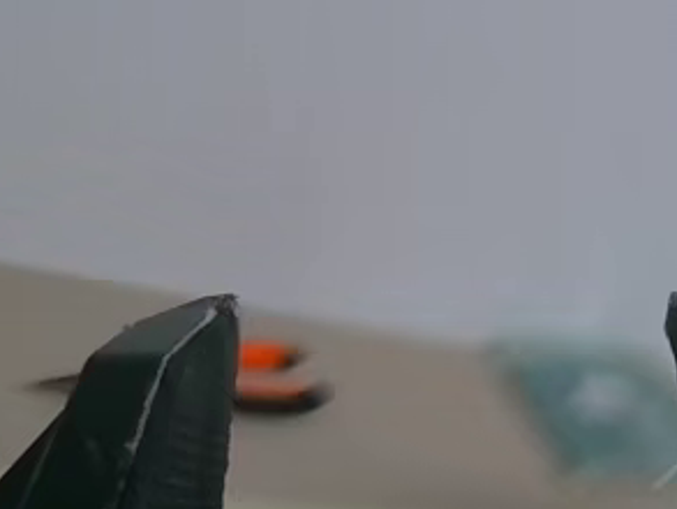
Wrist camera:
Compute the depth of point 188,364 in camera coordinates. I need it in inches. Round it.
Point 188,364 sits about 3in away.
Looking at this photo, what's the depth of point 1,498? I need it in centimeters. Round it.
About 7cm.
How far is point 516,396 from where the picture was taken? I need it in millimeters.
I'd say 676mm.
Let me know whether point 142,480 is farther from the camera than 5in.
no
